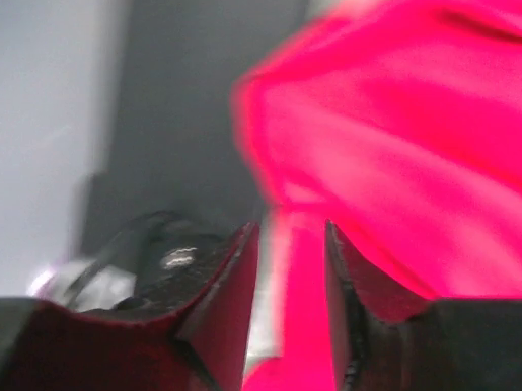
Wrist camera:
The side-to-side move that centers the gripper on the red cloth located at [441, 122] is 8.1 cm right.
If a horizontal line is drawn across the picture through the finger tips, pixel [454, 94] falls above it.
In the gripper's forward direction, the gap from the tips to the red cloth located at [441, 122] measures 8.6 cm.
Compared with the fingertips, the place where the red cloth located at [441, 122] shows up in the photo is higher.
